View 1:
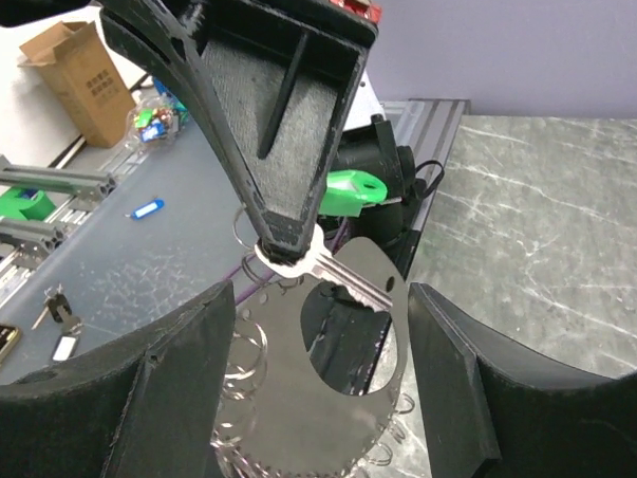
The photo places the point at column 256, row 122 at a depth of 16.5 cm.
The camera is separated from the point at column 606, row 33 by 54.1 cm.
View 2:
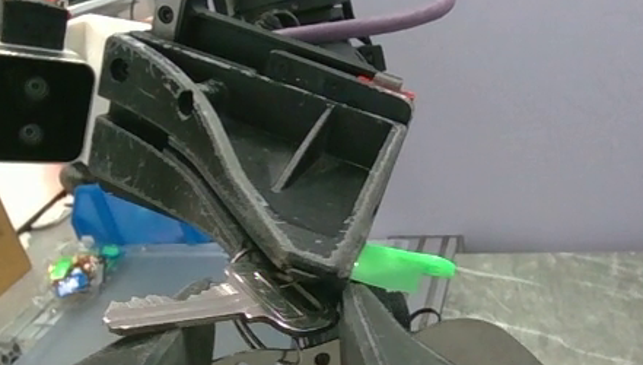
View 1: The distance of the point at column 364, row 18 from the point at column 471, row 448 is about 14.3 cm.
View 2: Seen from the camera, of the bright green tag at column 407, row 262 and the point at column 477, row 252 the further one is the point at column 477, row 252.
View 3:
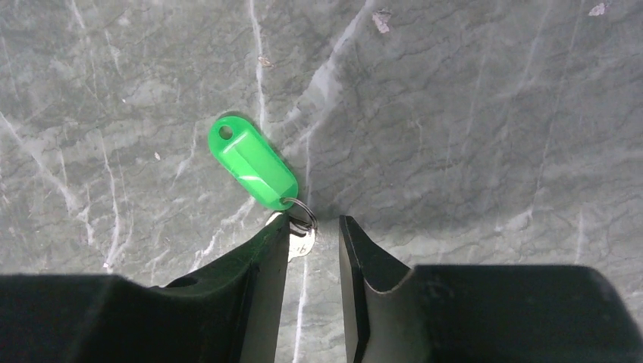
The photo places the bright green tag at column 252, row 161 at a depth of 14.3 cm.
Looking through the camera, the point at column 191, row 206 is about 15.9 cm away.
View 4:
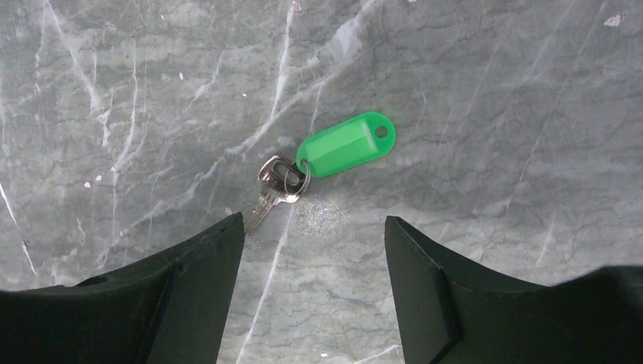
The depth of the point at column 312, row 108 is 15.7 cm.
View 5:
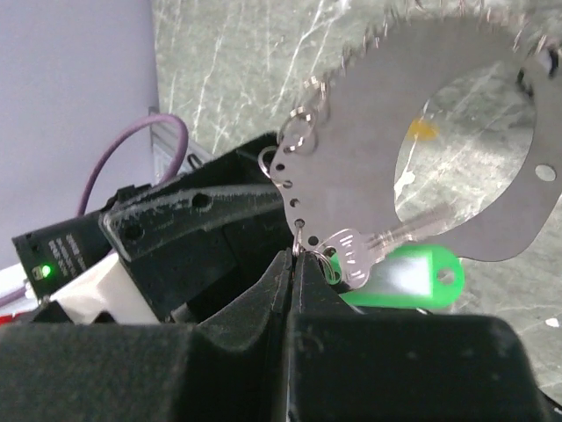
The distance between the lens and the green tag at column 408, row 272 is 16.5 cm.
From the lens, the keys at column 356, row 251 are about 15.7 cm away.
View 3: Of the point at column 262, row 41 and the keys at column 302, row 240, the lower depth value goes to the point at column 262, row 41.
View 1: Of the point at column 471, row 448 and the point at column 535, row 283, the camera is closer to the point at column 471, row 448.
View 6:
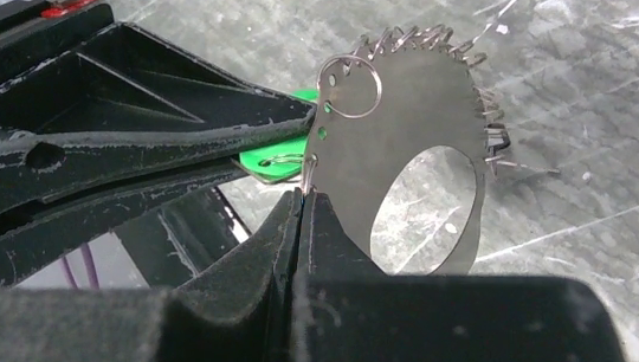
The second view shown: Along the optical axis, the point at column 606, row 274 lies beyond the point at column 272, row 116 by 48.9 cm.
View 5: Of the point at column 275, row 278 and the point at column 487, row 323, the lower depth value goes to the point at column 487, row 323.
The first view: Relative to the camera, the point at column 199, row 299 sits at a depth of 13.0 cm.
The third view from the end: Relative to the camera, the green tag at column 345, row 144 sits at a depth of 15.6 cm.
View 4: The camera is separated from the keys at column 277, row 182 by 17.2 cm.
